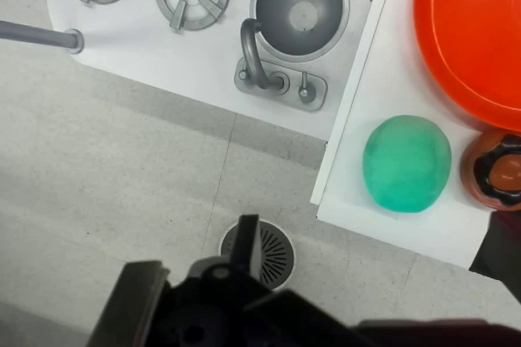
### Width of the pee plush toy please. I need it in mm.
60

### Of the pee plush toy and the toy sink, which is a longer way from the camera?
toy sink

### If you measured straight from the pee plush toy @ (x=406, y=164) to the toy sink @ (x=301, y=18) with a ruler, what would you get? I need it in mm.
516

